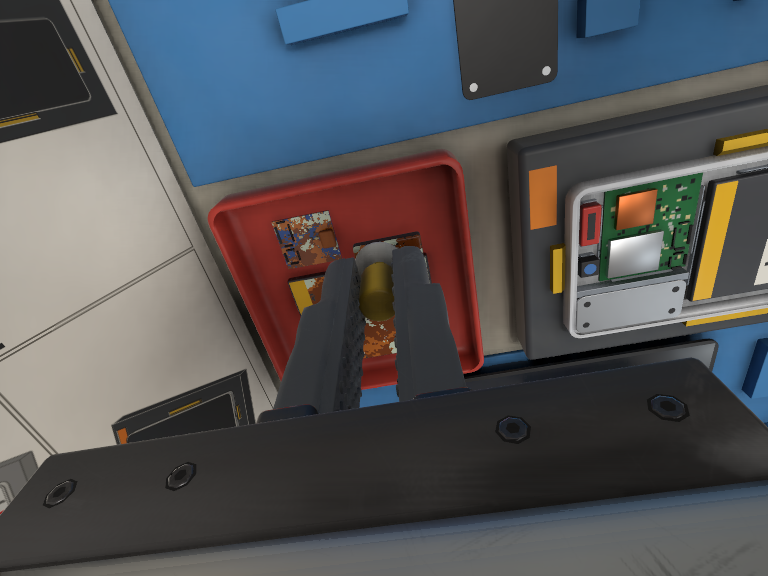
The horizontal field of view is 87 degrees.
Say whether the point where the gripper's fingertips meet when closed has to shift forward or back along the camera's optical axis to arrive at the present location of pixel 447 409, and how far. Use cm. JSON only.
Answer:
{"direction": "back", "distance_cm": 9.0}

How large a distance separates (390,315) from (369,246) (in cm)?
3.2

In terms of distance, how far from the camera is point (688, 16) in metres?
0.15

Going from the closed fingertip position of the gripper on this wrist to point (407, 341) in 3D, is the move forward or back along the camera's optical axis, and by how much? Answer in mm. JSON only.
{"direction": "back", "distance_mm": 53}

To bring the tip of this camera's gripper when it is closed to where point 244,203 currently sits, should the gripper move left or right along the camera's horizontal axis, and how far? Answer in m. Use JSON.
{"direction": "left", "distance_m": 0.057}

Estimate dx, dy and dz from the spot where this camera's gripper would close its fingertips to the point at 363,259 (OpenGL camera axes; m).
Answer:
(-0.006, 0.007, -0.005)

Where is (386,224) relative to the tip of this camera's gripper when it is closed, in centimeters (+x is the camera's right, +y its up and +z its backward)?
(0.3, 2.6, -4.2)

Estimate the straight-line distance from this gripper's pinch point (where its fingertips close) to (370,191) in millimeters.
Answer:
52

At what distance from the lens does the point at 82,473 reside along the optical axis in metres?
0.07

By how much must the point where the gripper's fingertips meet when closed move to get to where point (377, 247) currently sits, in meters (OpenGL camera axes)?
(-0.001, 0.011, -0.004)

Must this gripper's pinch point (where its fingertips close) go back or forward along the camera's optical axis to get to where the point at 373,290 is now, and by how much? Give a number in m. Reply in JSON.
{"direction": "back", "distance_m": 0.019}

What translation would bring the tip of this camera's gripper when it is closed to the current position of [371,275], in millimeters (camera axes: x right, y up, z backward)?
(-2, 0, 11)

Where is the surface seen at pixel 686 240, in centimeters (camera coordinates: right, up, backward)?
(13.2, 2.1, -17.7)

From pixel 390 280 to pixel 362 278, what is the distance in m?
0.01

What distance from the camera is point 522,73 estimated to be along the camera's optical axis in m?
0.16

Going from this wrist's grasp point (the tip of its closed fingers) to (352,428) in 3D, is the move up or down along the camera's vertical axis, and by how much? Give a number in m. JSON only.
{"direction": "down", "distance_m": 0.026}

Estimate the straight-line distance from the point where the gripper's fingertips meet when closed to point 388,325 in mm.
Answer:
72

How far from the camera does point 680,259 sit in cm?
18.2

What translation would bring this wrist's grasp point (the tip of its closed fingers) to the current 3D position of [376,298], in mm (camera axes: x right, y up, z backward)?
(-1, -8, 17)
